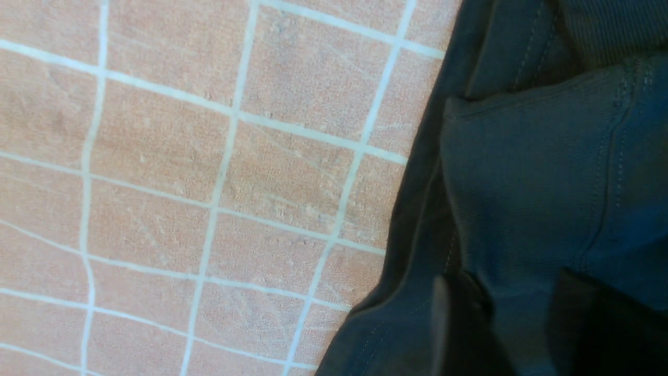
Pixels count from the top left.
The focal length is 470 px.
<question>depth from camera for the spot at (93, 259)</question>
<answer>204 mm</answer>
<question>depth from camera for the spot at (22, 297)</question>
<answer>217 mm</answer>
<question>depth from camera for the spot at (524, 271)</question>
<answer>181 mm</answer>
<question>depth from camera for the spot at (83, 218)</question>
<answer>193 mm</answer>
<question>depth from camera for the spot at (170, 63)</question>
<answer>161 mm</answer>
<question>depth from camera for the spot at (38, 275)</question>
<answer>210 mm</answer>
